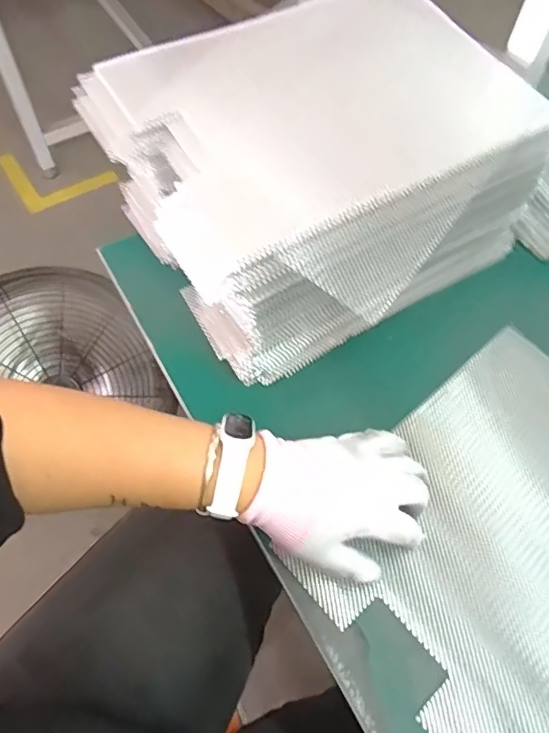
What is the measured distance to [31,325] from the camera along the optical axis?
3.217 feet

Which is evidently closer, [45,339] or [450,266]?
[450,266]

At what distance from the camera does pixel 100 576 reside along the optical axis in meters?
0.524

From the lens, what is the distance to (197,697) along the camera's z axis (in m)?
0.538

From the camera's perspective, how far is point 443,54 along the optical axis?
50.1 centimetres

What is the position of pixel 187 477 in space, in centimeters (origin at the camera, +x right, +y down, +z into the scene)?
(-6.0, 7.7, 37.6)

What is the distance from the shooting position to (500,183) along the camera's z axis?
49.6cm

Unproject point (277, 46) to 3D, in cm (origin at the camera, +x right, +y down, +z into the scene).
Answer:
(0.3, -29.9, 51.0)

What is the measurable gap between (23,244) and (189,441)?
6.075 ft

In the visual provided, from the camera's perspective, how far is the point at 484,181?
1.522 ft

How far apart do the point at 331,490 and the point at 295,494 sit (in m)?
0.029

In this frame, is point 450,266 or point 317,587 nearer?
point 317,587

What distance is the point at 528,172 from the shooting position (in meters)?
0.509

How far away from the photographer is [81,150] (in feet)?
5.390

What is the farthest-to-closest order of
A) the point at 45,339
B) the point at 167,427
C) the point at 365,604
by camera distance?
1. the point at 45,339
2. the point at 365,604
3. the point at 167,427

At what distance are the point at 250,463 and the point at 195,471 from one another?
0.126 feet

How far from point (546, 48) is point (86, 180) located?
1486 mm

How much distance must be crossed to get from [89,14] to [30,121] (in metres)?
0.687

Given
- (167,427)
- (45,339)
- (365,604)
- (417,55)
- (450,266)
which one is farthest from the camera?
(45,339)

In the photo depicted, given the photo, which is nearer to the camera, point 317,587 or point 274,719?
point 317,587

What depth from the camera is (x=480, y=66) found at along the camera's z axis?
1.624ft

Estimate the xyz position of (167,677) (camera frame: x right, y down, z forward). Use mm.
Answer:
(-102, 296, 522)

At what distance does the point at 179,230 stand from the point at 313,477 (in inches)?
8.78
